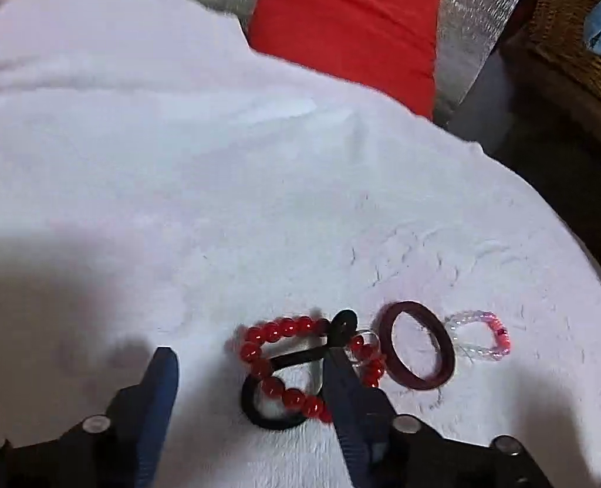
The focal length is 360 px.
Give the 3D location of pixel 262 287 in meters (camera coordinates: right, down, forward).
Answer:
(-0.019, 0.021, 0.177)

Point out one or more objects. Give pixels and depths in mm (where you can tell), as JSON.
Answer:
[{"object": "white textured cloth", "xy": [142, 213], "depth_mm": 182}, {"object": "black ring", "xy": [270, 403]}, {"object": "dark maroon bangle", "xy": [417, 348]}, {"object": "red bead bracelet", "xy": [294, 365]}, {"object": "pale pink bead bracelet", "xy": [482, 337]}]

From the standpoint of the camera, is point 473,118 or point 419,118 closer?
point 419,118

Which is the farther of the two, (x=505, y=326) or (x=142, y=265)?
(x=505, y=326)

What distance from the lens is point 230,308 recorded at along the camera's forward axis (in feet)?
0.53

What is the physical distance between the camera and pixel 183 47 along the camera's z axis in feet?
1.13

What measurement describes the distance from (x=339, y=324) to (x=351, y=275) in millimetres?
50

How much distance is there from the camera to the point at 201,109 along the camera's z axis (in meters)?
0.30

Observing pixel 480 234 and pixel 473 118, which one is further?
pixel 473 118

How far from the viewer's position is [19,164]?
0.17 m

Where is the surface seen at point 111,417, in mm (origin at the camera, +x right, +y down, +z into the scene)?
(-47, 44, 74)

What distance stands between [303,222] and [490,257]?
18.4cm

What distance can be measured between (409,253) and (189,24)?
0.35 meters

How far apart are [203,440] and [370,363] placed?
0.279 feet

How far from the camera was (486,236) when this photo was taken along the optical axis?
318mm

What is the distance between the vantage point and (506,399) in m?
0.18

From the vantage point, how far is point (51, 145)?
20.0 centimetres

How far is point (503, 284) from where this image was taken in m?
0.27
